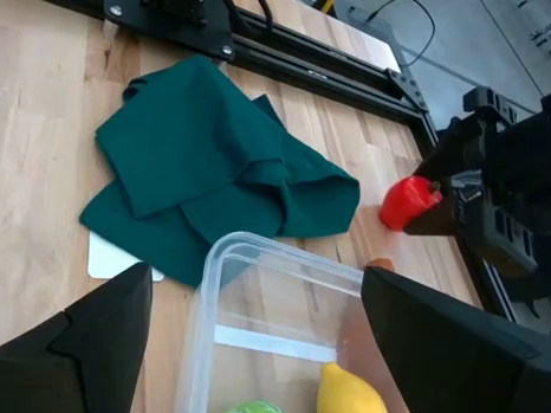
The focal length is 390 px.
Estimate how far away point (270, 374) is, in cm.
26.4
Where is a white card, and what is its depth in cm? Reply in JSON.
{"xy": [110, 259], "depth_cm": 24.7}
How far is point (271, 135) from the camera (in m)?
0.321
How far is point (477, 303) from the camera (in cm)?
42.1
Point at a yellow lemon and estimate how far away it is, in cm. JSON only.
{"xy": [349, 401], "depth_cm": 24.1}
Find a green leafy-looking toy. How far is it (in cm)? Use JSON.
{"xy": [263, 410], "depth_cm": 21.3}
